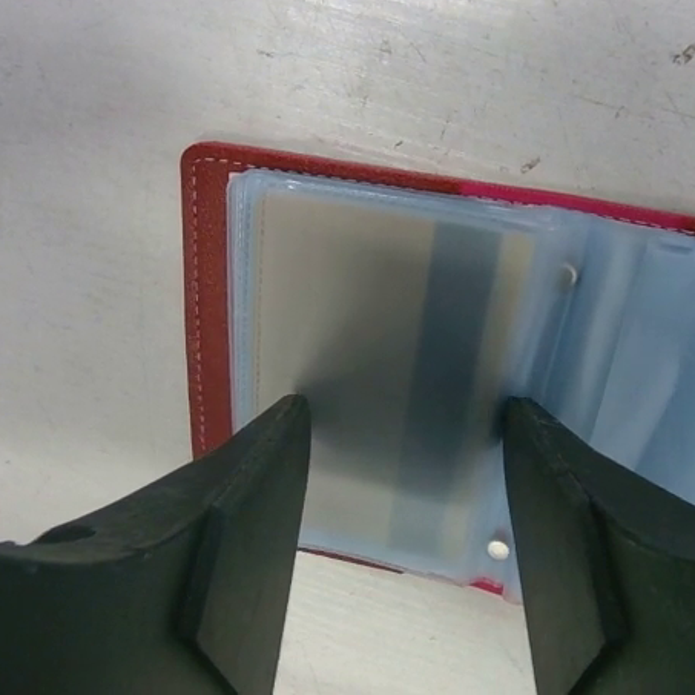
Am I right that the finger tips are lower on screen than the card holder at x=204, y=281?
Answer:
yes
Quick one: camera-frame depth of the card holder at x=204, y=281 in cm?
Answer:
15.3
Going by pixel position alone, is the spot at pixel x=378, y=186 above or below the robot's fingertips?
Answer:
above
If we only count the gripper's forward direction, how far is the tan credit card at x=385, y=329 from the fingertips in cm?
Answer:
1.2
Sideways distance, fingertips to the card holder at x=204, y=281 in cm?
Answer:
left by 4.6
